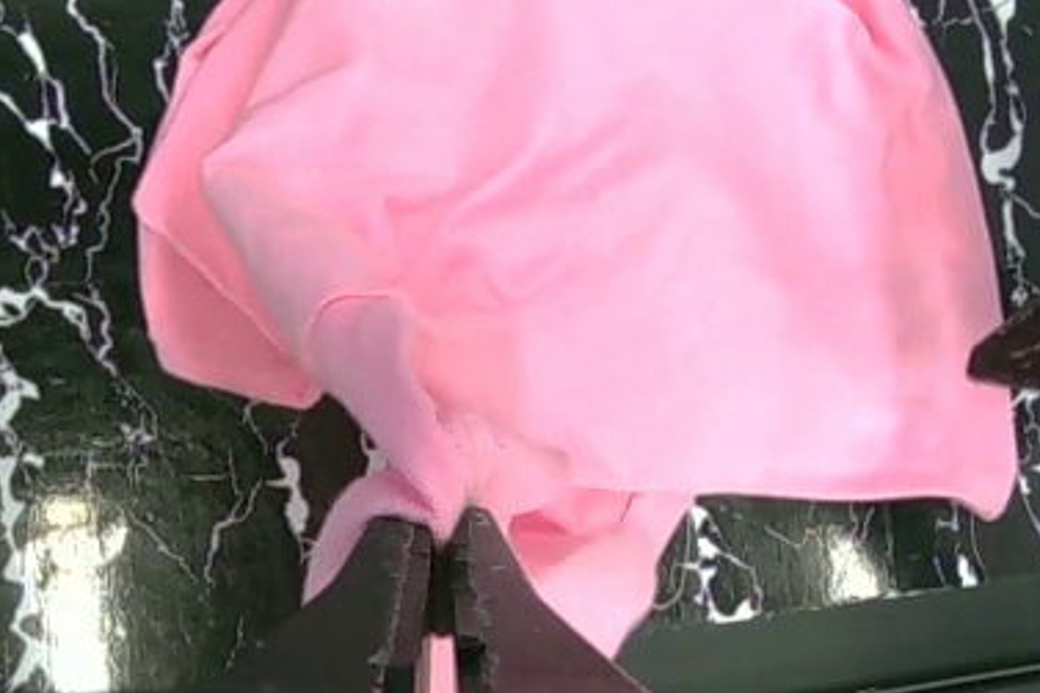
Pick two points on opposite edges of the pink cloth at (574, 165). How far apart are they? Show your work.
True size ≈ 33.0 cm
Edge pixels: (149, 320), (922, 40)
Size in pixels = sqrt((922 - 149)^2 + (320 - 40)^2) = 822 px
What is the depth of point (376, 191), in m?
0.343
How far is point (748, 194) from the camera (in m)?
0.416
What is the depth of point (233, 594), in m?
0.403
